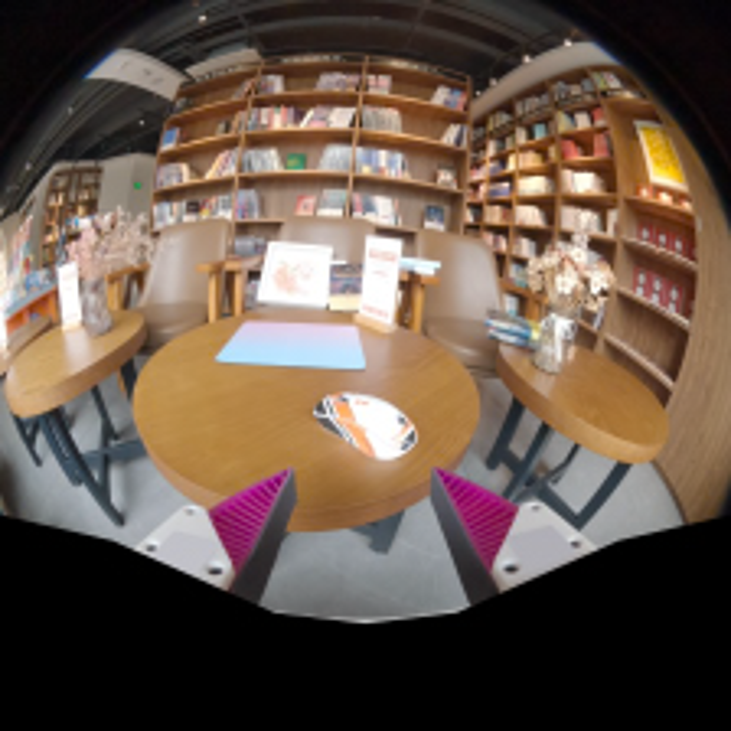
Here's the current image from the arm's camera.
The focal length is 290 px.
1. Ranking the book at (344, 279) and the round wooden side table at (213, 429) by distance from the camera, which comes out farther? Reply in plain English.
The more distant is the book.
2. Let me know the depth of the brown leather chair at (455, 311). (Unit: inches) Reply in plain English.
49.1 inches, roughly.
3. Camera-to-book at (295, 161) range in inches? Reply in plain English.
Close to 69.2 inches.
